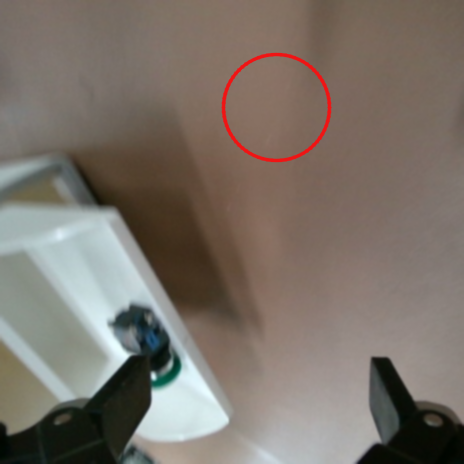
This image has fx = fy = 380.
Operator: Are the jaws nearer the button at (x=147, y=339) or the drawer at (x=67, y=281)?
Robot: Looks like the button.
